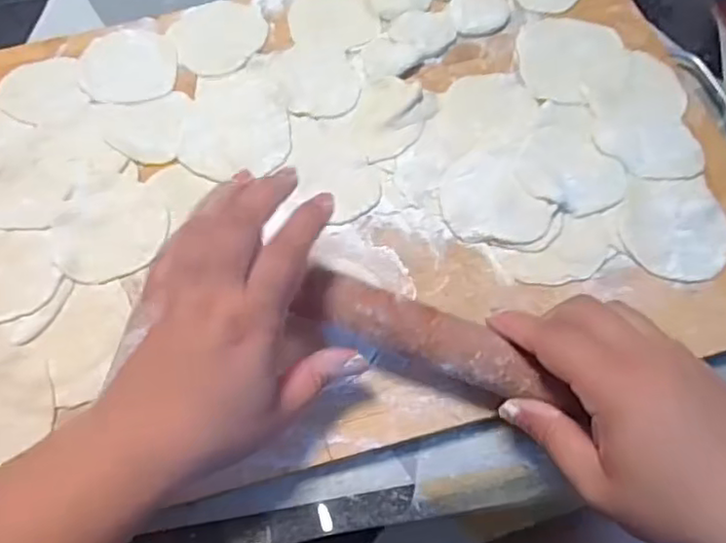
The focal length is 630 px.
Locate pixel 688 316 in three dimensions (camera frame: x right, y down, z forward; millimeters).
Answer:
(183, 25, 379)

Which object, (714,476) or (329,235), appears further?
(329,235)

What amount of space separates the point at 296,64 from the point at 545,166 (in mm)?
184

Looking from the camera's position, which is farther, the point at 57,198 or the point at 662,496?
the point at 57,198

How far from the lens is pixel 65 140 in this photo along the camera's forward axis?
0.403 metres

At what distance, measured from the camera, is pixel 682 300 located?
1.258ft

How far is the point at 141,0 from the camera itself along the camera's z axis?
49.4 cm

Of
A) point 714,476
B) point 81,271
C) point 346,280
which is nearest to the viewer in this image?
point 714,476

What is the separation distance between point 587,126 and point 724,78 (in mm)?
133

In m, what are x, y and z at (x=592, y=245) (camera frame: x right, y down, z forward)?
(0.135, -0.016, 0.392)

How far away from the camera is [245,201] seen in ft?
0.978

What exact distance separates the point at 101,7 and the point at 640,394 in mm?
474

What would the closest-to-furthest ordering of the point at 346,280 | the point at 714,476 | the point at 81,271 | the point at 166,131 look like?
the point at 714,476
the point at 346,280
the point at 81,271
the point at 166,131

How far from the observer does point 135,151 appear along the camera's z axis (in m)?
0.406

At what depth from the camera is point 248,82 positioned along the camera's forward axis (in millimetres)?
430

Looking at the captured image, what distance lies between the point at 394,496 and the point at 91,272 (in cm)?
22.0

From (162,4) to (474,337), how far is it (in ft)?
1.229

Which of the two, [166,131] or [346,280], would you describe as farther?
[166,131]

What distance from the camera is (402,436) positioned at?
1.131ft

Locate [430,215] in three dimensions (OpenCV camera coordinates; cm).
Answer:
(3.9, -3.6, 39.5)

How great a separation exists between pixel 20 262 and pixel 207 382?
17.9 centimetres

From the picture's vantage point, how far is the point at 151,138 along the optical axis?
1.348ft

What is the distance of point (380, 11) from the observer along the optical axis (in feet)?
1.525
